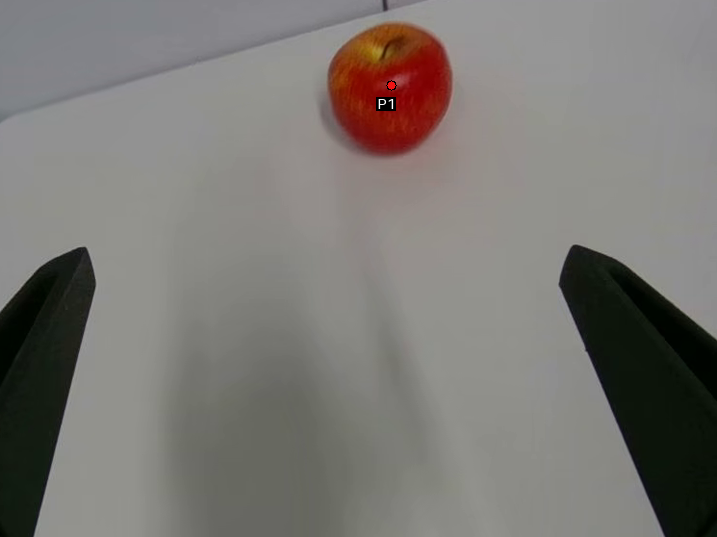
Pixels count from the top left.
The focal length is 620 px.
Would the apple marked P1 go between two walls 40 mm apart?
no
